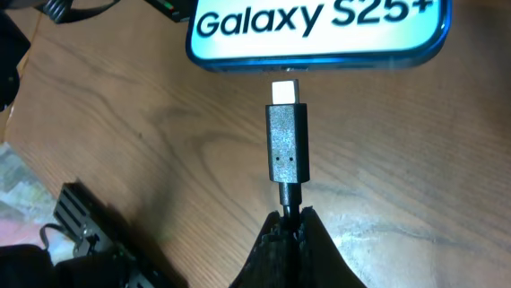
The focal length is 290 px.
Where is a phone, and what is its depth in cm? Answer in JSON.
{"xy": [280, 19], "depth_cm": 7.9}
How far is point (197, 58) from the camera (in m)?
0.088
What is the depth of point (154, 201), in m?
0.386
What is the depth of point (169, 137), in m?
0.386
